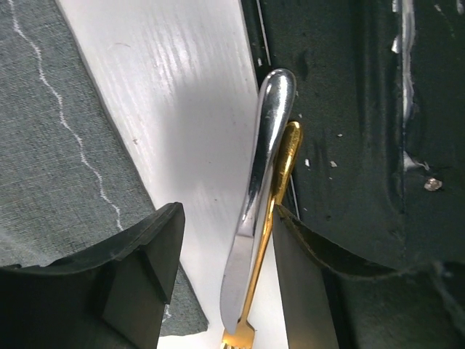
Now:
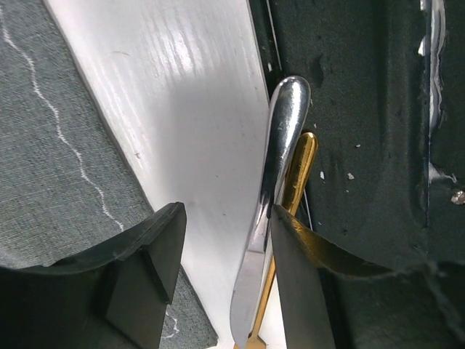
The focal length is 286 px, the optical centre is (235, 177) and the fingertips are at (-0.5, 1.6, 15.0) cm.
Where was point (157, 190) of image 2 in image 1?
[152, 175]
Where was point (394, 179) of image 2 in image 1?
[373, 167]
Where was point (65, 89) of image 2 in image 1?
[69, 77]
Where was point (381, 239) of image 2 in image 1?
[362, 225]
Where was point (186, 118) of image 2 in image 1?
[181, 106]
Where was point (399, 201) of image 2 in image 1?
[378, 188]
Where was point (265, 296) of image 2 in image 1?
[254, 280]
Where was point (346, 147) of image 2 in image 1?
[329, 137]
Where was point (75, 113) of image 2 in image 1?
[78, 99]
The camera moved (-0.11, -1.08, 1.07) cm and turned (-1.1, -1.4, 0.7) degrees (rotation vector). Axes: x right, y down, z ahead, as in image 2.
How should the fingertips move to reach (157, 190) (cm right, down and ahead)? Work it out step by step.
Match in image 1: (152, 175)
Lens distortion: small
Corrected for the turn = (152, 175) rotated by (1.1, 1.4, -0.7) degrees = (159, 171)
Parallax in y = 171 - 190 = -19 px
Pixels from centre = 171 - 177 = -6 px
Depth = (focal length * move down - pixels from centre * move ahead) / parallax = (286 * (-1.08) - (-6) * 1.07) / (-19) = (-308.88 - (-6.42)) / (-19) = -302.46 / (-19) = 15.9 cm
Right of the camera = (x - centre x) * depth / focal length = (157 - 235) * 15.9 / 286 = -4.3 cm
Down from the camera = (y - centre y) * depth / focal length = (190 - 177) * 15.9 / 286 = 0.7 cm
From the fingertips = (right, down, depth) - fingertips = (-4.3, 0.7, 15.9) - (-0.5, 1.6, 15.0) = (-3.8, -0.9, 0.9) cm
Between the fingers? maybe
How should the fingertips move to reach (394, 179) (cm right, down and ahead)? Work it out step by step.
Match in image 1: (373, 167)
Lens distortion: small
Corrected for the turn = (373, 167) rotated by (1.1, 1.4, -0.7) degrees = (382, 160)
Parallax in y = 160 - 179 = -19 px
Pixels from centre = 160 - 177 = -17 px
Depth = (focal length * move down - pixels from centre * move ahead) / parallax = (286 * (-1.08) - (-17) * 1.07) / (-19) = (-308.88 - (-18.19)) / (-19) = -290.69 / (-19) = 15.3 cm
Right of the camera = (x - centre x) * depth / focal length = (394 - 235) * 15.3 / 286 = 8.5 cm
Down from the camera = (y - centre y) * depth / focal length = (179 - 177) * 15.3 / 286 = 0.1 cm
From the fingertips = (right, down, depth) - fingertips = (8.5, 0.1, 15.3) - (-0.5, 1.6, 15.0) = (9.0, -1.5, 0.3) cm
Between the fingers? no
